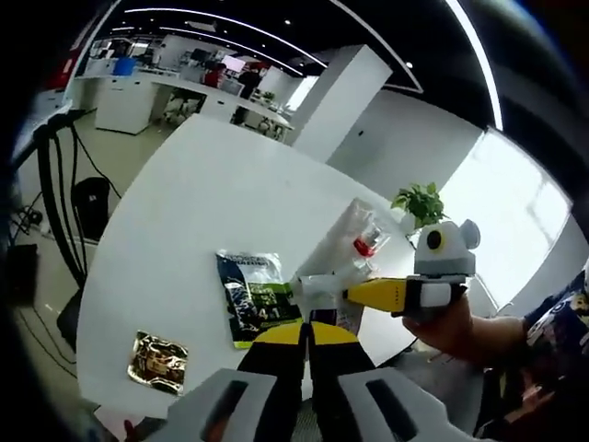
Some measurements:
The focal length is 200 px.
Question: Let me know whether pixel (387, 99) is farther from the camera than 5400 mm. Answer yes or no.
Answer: no

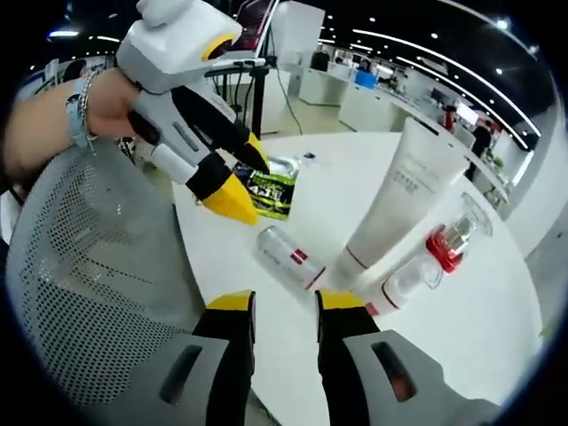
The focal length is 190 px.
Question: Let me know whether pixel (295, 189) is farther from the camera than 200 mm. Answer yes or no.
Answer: yes

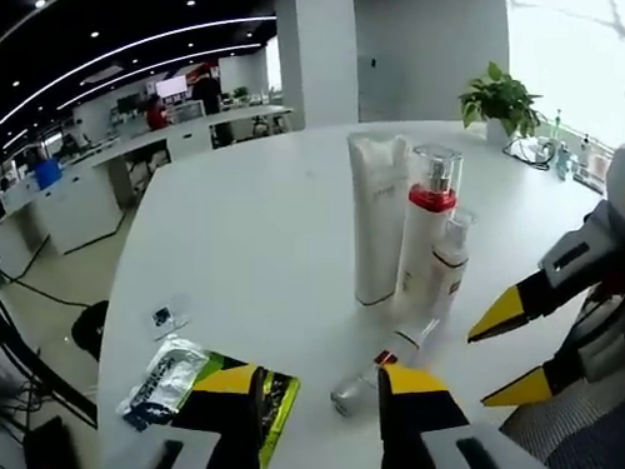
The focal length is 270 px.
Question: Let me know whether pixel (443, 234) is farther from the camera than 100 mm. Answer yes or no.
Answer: yes

